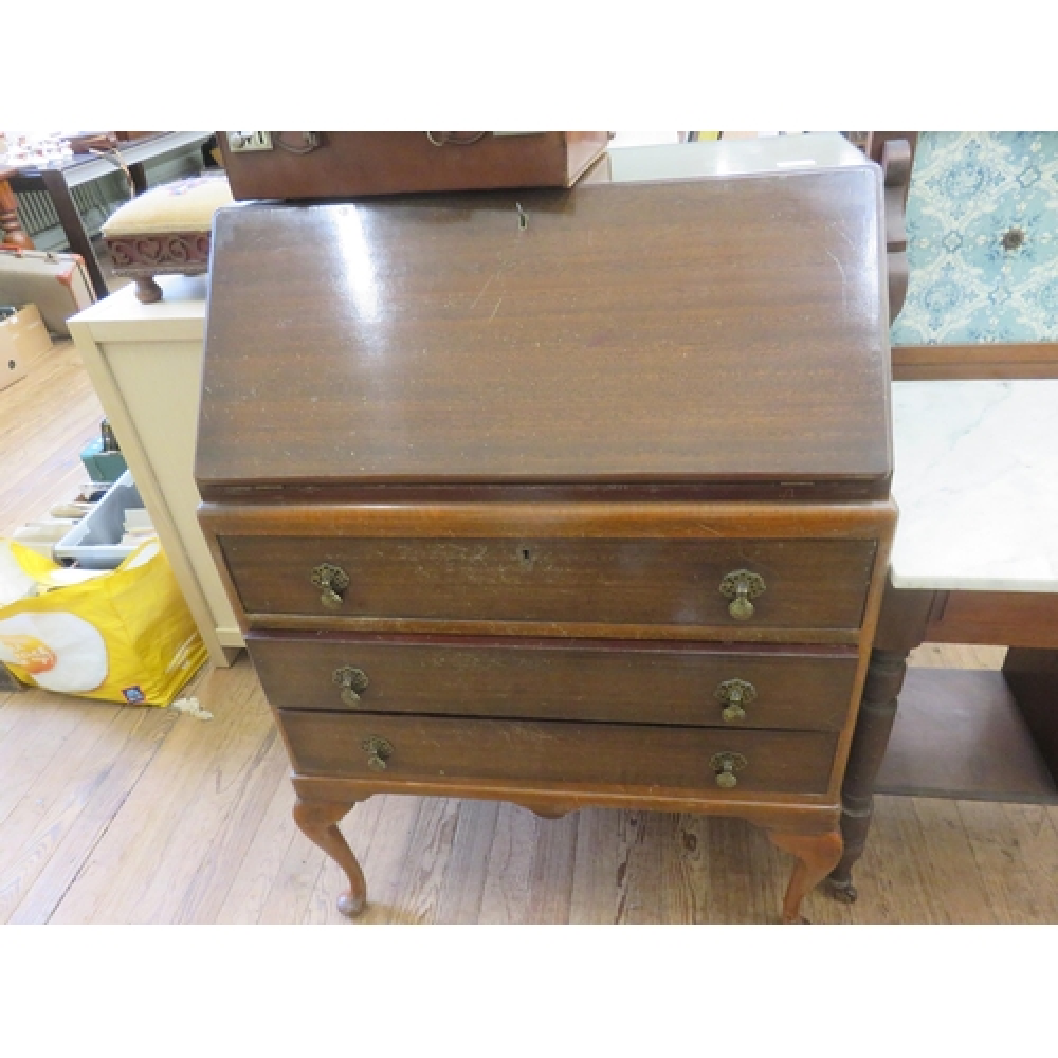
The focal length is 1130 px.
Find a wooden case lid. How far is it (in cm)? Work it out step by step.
Position in the image: (553, 341)
Opposite edges: (210, 348), (883, 329)
Span in pixels = √((883 − 210)² + (348 − 329)²) = 673 px
Actual span ≈ 72.8 cm
Depth = focal length × actual span ÷ span in pixels = 1130 × 72.8 ÷ 673 = 122.2 cm
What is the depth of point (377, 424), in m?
1.233
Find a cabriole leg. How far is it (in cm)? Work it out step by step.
Position in the image: (333, 847)
Opposite edges: (312, 800), (362, 908)
Span in pixels = √((362 − 312)² + (908 − 800)²) = 119 px
Actual span ≈ 16.6 cm
Depth = focal length × actual span ÷ span in pixels = 1130 × 16.6 ÷ 119 = 157.6 cm
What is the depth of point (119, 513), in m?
2.322
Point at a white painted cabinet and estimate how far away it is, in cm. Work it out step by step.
Position in the image: (159, 428)
Opposite edges: (130, 288), (214, 661)
Span in pixels = √((214 − 130)² + (661 − 288)²) = 382 px
Actual span ≈ 62.9 cm
Depth = focal length × actual span ÷ span in pixels = 1130 × 62.9 ÷ 382 = 186.1 cm
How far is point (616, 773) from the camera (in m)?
1.433
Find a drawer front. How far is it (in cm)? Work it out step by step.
Position in the image: (557, 580)
Opposite edges: (233, 574), (868, 580)
Span in pixels = √((868 − 233)² + (580 − 574)²) = 635 px
Actual span ≈ 71.0 cm
Depth = focal length × actual span ÷ span in pixels = 1130 × 71.0 ÷ 635 = 126.3 cm
